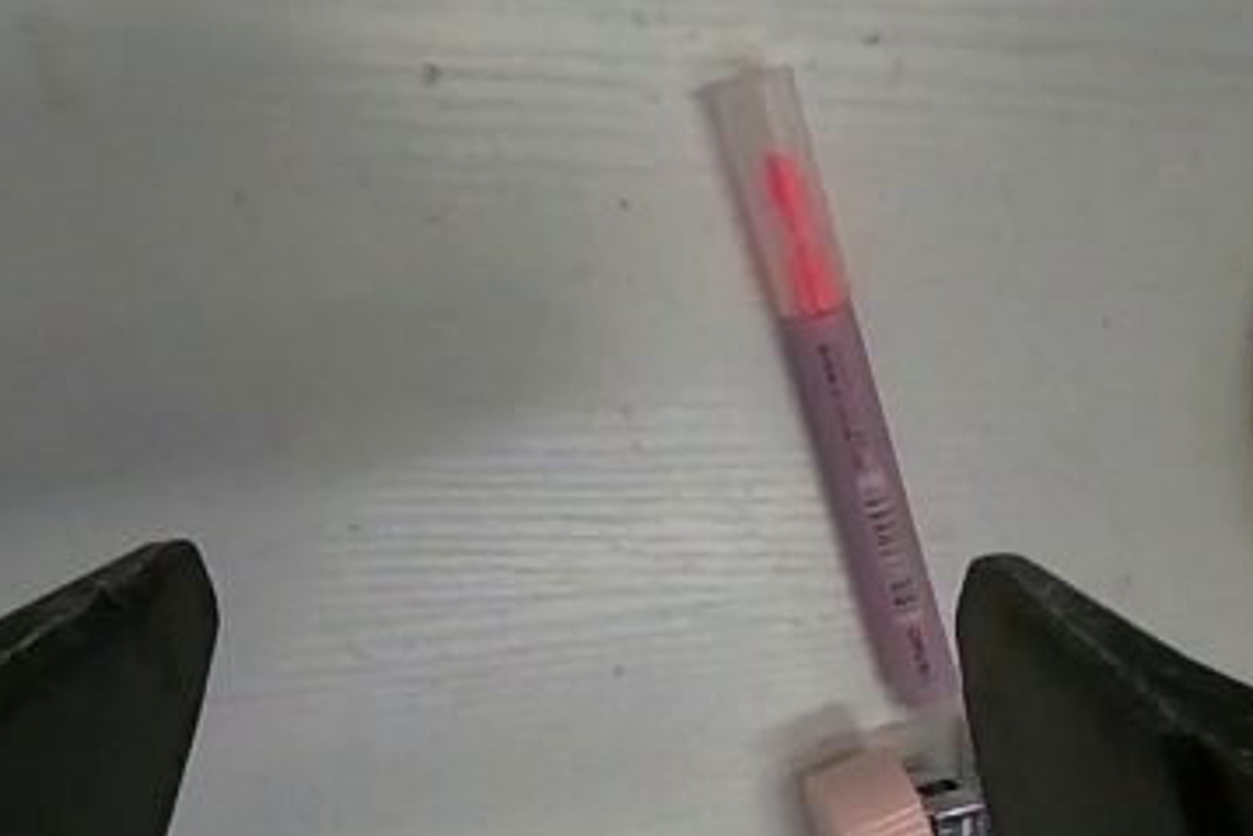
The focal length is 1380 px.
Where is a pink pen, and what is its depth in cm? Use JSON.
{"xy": [761, 124], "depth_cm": 21.7}
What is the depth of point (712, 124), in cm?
21.9
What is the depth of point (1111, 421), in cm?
25.1
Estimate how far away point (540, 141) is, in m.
0.213
